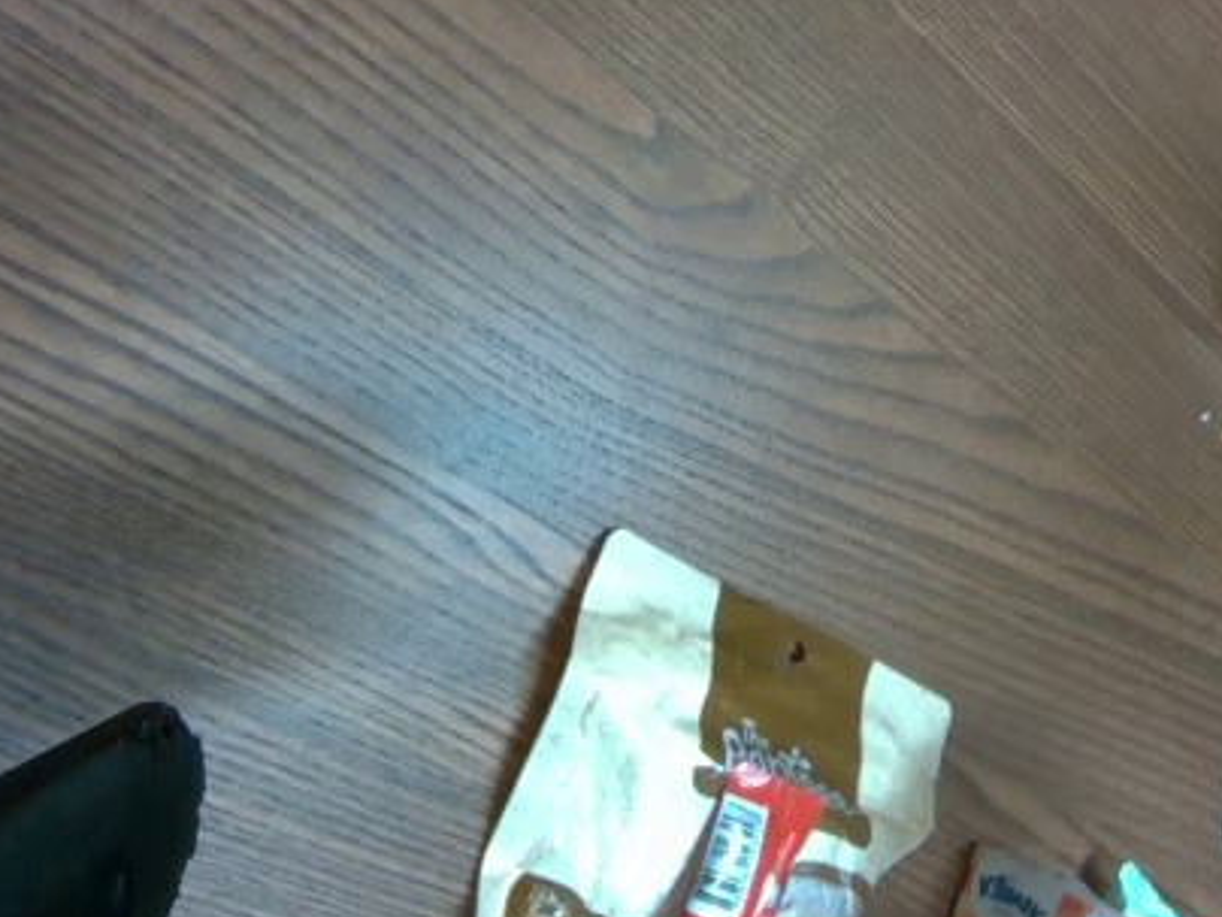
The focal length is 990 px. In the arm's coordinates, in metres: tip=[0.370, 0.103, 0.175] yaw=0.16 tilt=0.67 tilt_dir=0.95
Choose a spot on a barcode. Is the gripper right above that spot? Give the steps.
Barcode: pixel (721, 891)
Spot straight below the gripper: (357, 538)
Offset right in the image ≈ 0.091 m
Offset up in the image ≈ -0.098 m
Image right, in the arm's axes = (cos(yaw), sin(yaw)) = (cos(0.16), sin(0.16)) = (0.987, 0.159)
Image up, in the arm's axes = (-sin(yaw), cos(yaw)) = (-0.159, 0.987)
Move = offset right × image right + offset up × image up = 0.091 × (0.987, 0.159) + (-0.098) × (-0.159, 0.987) = (0.105, -0.082) m
Target = tip + move = (0.370, 0.103) + (0.105, -0.082) = (0.475, 0.021) m
Distance to move = √(0.105² + (-0.082)²) = 0.133 m
Lined up (within 0.02 m)? 0.133 ≥ 0.02, so no
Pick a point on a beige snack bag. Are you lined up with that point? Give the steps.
Beige snack bag: pixel (709, 685)
Spot straight below the gripper: (357, 538)
Offset right in the image ≈ 0.096 m
Offset up in the image ≈ -0.046 m
Image right, in the arm's axes = (cos(yaw), sin(yaw)) = (cos(0.16), sin(0.16)) = (0.987, 0.159)
Image up, in the arm's axes = (-sin(yaw), cos(yaw)) = (-0.159, 0.987)
Move = offset right × image right + offset up × image up = 0.096 × (0.987, 0.159) + (-0.046) × (-0.159, 0.987) = (0.102, -0.030) m
Target = tip + move = (0.370, 0.103) + (0.102, -0.030) = (0.472, 0.073) m
Distance to move = √(0.102² + (-0.030)²) = 0.106 m
Lined up (within 0.02 m)? 0.106 ≥ 0.02, so no
